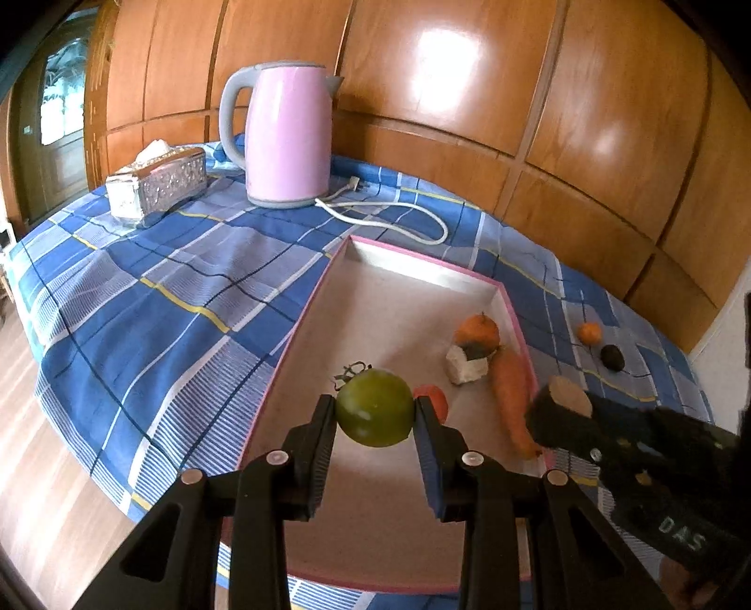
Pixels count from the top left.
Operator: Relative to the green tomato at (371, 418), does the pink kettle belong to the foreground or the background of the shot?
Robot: The background
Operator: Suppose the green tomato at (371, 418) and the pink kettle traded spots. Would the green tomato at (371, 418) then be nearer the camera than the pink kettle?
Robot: No
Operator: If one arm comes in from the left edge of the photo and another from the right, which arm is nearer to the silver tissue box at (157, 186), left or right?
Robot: Left
